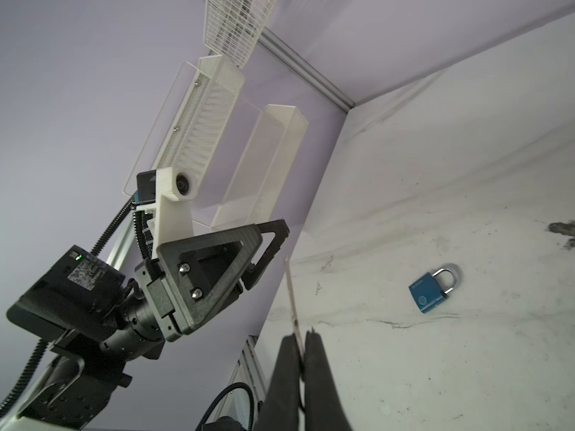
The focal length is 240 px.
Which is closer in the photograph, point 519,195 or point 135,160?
point 519,195

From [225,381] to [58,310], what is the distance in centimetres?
65.1

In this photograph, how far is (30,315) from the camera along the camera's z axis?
0.678 feet

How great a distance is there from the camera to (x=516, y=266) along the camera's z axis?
0.248 metres

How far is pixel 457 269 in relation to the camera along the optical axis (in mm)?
298

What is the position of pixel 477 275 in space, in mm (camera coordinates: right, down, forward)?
(225, 66, 276)

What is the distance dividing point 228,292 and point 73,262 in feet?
0.481

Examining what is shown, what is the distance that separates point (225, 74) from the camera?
0.477 metres

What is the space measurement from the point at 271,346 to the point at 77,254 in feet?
1.621

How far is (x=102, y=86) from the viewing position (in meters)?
0.532

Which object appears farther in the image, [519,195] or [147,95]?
[147,95]

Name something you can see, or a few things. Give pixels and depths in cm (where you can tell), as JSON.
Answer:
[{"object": "thin silver key", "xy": [291, 295]}, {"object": "large blue padlock", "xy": [432, 289], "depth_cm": 30.3}]

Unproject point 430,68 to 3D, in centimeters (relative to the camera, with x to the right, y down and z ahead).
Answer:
(30.2, -29.0, 48.7)

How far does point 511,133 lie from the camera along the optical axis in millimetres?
297

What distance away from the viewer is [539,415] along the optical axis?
0.659 feet

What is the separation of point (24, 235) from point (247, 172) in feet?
1.543

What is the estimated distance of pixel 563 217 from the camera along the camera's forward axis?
0.747 feet

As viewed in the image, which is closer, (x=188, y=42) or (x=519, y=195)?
(x=519, y=195)
